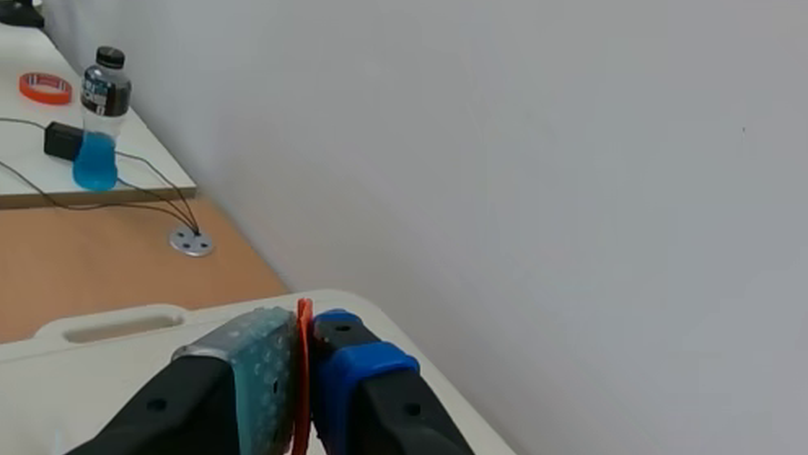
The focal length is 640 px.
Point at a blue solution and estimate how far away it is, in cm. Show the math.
Location: (96, 173)
Endpoints: (96, 132), (96, 189)
Size in the image = 189 - 132 = 57 px
Physical size: about 9.0 cm
Distance = focal length * physical size / size in the image = 640 * 9.0 / 57 = 101.1 cm
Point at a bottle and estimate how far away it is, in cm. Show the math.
Location: (106, 87)
Endpoints: (92, 190), (112, 48)
Size in the image = sqrt((112 - 92)^2 + (190 - 48)^2) = 143 px
Physical size: about 22.7 cm
Distance = focal length * physical size / size in the image = 640 * 22.7 / 143 = 101.6 cm
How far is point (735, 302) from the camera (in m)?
0.56
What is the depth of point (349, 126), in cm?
86.1
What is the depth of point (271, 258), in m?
1.05
